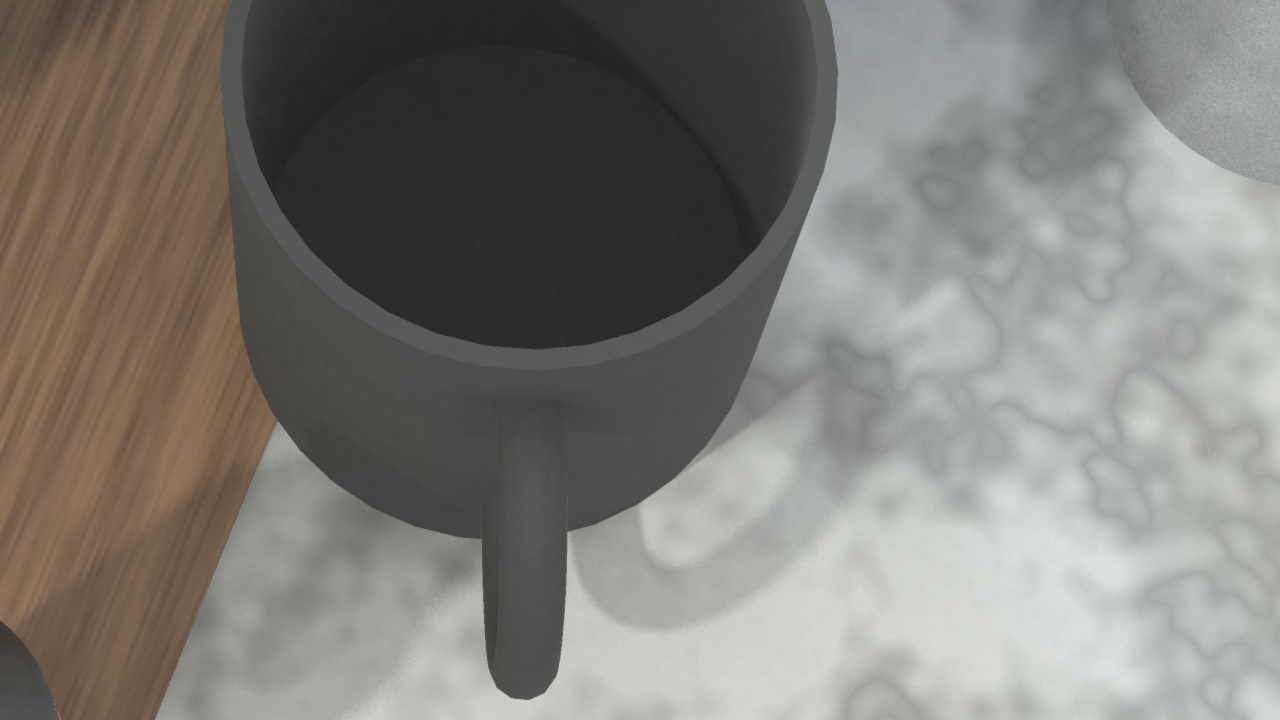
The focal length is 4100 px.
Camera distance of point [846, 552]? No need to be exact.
The image puts point [846, 552] at a depth of 684 mm.
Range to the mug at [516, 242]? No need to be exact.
The image puts the mug at [516, 242] at a depth of 689 mm.
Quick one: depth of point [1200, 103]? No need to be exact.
Point [1200, 103] is at a depth of 689 mm.
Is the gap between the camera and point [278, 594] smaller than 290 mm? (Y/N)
N
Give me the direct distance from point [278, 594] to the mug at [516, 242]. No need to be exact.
The estimated distance from the mug at [516, 242] to point [278, 594] is 71 mm.
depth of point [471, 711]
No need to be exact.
The range from the camera to point [471, 711] is 672 mm.
